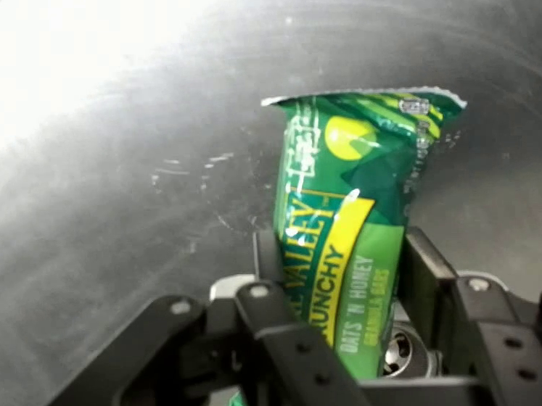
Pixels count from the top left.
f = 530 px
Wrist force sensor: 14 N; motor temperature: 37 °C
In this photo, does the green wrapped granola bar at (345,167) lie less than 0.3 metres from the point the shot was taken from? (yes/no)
Yes
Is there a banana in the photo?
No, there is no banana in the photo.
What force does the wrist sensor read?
14 N
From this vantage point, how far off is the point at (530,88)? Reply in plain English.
The point at (530,88) sits about 0.209 metres away.
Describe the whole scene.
A black mechanical gripper reaches in from the bottom of the picture, with its jaws on either side of a green Nature Valley Crunchy Oats 'n Honey wrapper. Behind it is a smooth grey surface with light scuff marks, and bright glare fills the upper left.
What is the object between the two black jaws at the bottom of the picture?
It is a packaged granola snack in a green wrapper.
